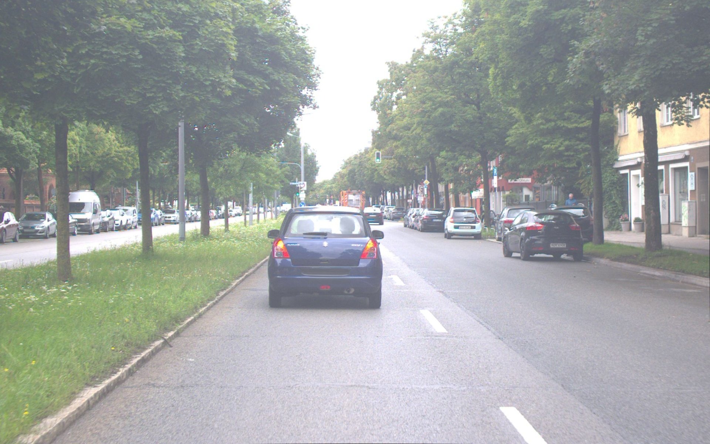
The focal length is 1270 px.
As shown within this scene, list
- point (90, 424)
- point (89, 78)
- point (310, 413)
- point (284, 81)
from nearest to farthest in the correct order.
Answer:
point (90, 424) → point (310, 413) → point (89, 78) → point (284, 81)

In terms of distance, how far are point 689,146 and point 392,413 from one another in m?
43.4

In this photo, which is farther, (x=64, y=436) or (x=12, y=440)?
(x=64, y=436)

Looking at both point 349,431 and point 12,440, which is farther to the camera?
point 349,431

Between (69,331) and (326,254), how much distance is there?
18.6 feet

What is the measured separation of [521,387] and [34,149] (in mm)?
54194

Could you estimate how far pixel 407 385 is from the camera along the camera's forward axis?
10.7 meters

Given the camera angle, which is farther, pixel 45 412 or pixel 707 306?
pixel 707 306

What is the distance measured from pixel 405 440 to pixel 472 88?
59.6 meters

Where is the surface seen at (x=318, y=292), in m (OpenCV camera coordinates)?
(-0.48, 1.04, 17.61)

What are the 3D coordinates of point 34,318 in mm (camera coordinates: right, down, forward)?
(-3550, 1121, 14162)

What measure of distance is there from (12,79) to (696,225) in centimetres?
3870

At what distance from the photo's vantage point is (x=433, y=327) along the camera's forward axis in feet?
50.7

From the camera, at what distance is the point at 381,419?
8983 mm

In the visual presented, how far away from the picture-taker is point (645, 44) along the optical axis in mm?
25618

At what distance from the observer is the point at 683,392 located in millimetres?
10385

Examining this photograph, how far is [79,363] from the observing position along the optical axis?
10.1 meters

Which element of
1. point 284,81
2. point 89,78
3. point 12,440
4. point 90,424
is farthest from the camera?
point 284,81

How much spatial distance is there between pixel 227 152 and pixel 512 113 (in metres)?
32.7

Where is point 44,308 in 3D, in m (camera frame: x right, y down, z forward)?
(-3.74, 1.09, 15.38)

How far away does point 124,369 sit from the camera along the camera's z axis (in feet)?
34.9

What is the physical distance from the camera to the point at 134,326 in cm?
1249

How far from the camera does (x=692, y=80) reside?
83.4ft
